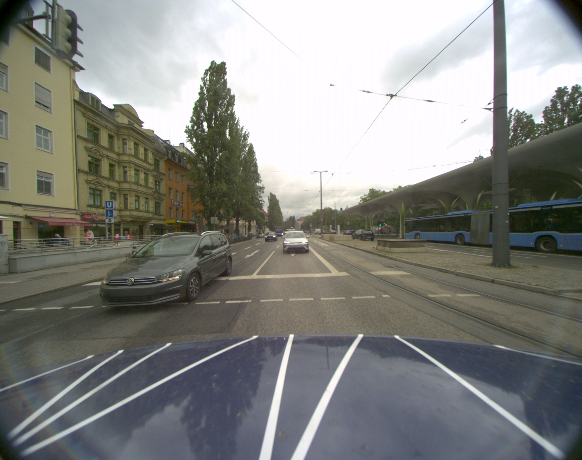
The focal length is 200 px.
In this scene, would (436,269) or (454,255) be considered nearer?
(436,269)

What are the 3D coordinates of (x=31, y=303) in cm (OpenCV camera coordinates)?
(-723, 196, 566)

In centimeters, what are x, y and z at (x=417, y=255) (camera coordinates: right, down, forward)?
(695, 129, 1129)

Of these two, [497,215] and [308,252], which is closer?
[497,215]

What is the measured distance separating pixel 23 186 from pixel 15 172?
3.42 feet

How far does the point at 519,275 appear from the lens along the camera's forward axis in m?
6.48

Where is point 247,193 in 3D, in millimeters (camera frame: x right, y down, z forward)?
(-10885, -9465, 50161)

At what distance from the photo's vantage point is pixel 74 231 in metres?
19.2

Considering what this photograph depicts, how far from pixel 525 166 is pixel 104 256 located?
96.0 ft

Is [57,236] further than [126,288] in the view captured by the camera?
Yes

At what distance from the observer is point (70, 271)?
31.5ft

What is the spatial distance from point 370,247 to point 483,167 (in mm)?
10185

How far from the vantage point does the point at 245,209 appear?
42483mm

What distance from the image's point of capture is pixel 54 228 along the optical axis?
60.4ft

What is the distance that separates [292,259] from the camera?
1168 centimetres

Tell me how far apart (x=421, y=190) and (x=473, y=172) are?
7.14m

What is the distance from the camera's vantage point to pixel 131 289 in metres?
4.01

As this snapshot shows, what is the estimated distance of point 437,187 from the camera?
73.3 feet

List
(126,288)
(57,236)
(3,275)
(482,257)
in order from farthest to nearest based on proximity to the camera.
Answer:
(57,236) → (482,257) → (3,275) → (126,288)

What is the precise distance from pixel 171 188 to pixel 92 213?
15185 millimetres

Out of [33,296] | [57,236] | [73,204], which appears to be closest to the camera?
[33,296]

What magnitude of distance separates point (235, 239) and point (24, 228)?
60.7 ft

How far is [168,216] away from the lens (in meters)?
33.9
